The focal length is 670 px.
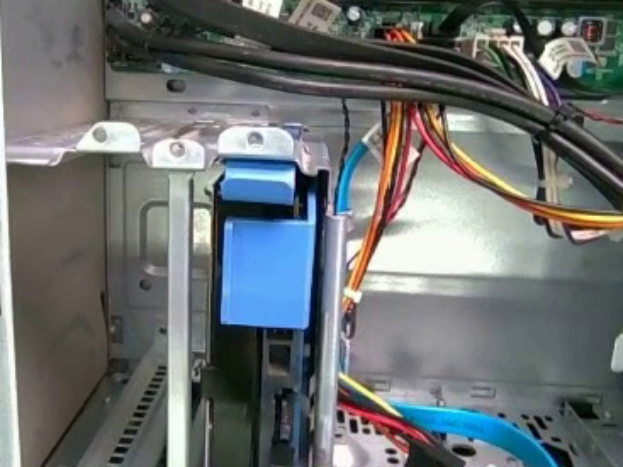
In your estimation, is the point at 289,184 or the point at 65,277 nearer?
the point at 289,184

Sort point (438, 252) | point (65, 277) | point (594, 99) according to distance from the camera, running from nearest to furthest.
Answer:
point (65, 277), point (594, 99), point (438, 252)

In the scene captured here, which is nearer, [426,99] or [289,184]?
[289,184]

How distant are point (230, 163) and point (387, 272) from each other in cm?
18.0

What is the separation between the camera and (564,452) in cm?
29.9

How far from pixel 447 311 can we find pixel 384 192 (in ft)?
0.353

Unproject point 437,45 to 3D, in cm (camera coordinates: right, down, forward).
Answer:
(5.1, -7.7, 27.9)

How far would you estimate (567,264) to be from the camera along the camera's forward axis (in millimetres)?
325

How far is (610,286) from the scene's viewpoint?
0.328m

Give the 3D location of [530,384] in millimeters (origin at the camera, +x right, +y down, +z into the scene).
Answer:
(106, 74, 339)

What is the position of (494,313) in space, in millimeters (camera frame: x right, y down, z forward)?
(87, 38, 330)

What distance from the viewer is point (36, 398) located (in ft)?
0.736

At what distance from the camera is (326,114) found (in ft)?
0.976

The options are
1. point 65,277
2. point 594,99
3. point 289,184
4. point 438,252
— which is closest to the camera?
point 289,184

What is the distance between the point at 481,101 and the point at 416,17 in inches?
2.68

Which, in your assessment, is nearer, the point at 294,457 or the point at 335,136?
the point at 294,457

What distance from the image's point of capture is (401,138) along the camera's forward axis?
9.48 inches

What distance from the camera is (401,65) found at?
8.88 inches

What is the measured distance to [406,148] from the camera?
0.793 ft

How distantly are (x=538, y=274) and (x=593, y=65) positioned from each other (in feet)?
0.320

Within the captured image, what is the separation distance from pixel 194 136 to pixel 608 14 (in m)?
0.203

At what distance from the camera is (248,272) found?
0.161 metres

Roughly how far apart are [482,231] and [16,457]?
229mm
